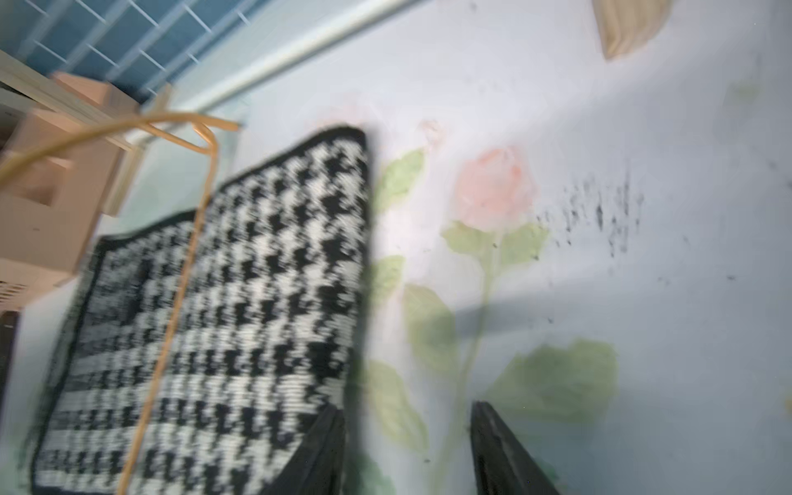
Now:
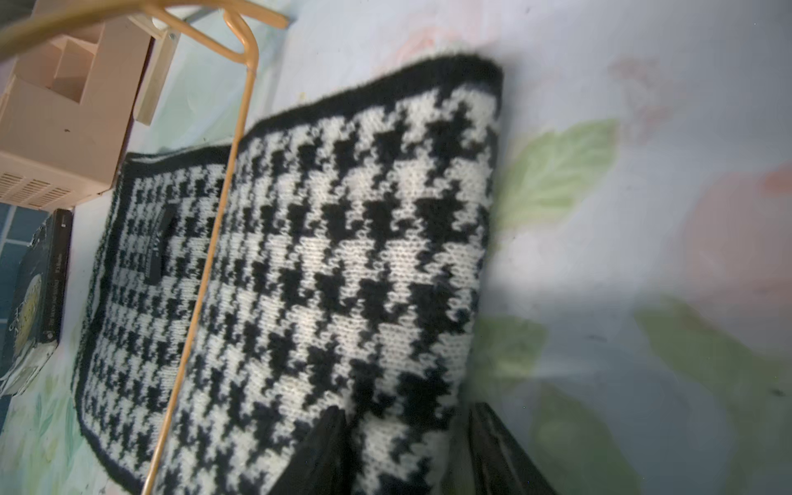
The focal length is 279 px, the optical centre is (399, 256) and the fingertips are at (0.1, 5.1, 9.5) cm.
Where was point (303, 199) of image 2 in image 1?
[254, 216]
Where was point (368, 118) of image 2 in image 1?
[291, 163]
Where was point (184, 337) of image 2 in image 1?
[158, 355]
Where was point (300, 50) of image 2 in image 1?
[250, 142]
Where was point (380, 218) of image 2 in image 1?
[305, 213]
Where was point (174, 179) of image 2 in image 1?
[147, 241]
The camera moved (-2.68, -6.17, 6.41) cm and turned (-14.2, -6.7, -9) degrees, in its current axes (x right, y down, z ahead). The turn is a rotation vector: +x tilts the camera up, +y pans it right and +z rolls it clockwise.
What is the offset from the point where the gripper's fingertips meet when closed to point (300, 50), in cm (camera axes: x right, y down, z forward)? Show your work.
Same point in image 1: (250, 142)
Lens distortion: small, but non-square pixels can throw off triangulation
Estimated depth ≈ 21.1 cm
Right of the camera ≈ -7.5 cm
Down from the camera ≈ -14.6 cm
Offset = (right, down, depth) - fingertips = (-7.5, -14.6, 21.1) - (0.1, 5.1, 9.5) = (-7.6, -19.7, 11.6) cm
Between the fingers? no
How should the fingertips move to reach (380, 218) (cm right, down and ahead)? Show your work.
Same point in image 1: (305, 213)
Lens distortion: small
With the camera's turn undone = (305, 213) rotated by (14.2, 6.7, 9) degrees = (348, 128)
Shift in y = 128 - 218 = -90 px
Pixels from centre = 128 - 256 = -128 px
Depth = (focal length * move down - pixels from centre * move ahead) / shift = (279 * (-6.17) - (-128) * 6.41) / (-90) = (-1721.43 - (-820.48)) / (-90) = -900.95 / (-90) = 10.0 cm
Right of the camera = (x - centre x) * depth / focal length = (380 - 399) * 10.0 / 279 = -0.7 cm
Down from the camera = (y - centre y) * depth / focal length = (218 - 256) * 10.0 / 279 = -1.4 cm
Offset = (right, down, depth) - fingertips = (-0.7, -1.4, 10.0) - (0.1, 5.1, 9.5) = (-0.8, -6.5, 0.5) cm
Between the fingers? no
